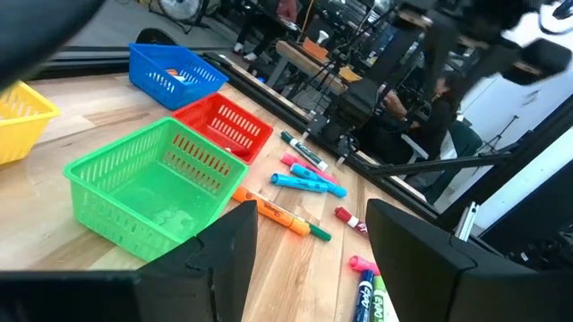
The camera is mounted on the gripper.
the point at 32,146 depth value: 25.5 cm
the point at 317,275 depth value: 35.3 cm
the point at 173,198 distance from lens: 32.1 cm
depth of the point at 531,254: 71.0 cm
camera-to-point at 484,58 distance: 31.8 cm
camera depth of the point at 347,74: 189.3 cm
